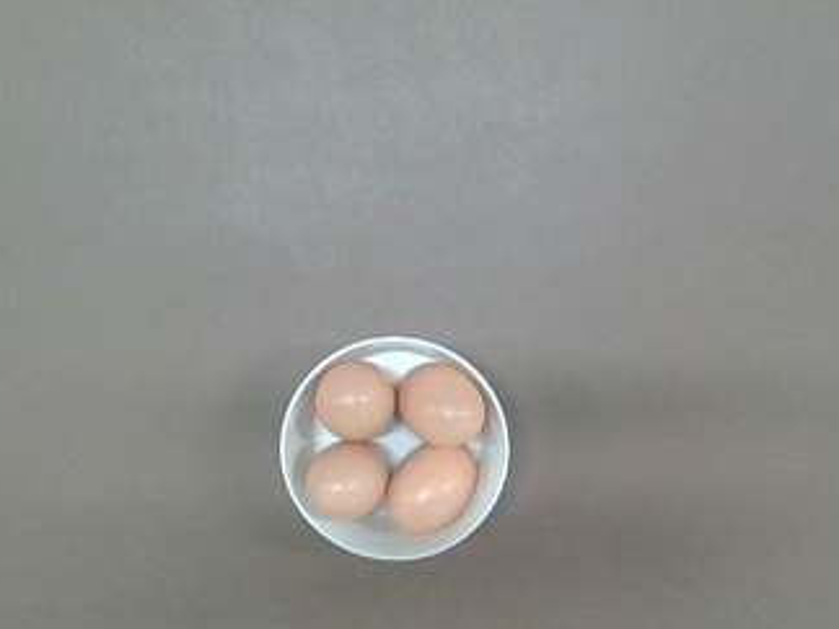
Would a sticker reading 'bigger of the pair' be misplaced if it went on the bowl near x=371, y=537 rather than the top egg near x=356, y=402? No
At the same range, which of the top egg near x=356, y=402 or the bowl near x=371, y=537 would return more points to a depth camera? The bowl
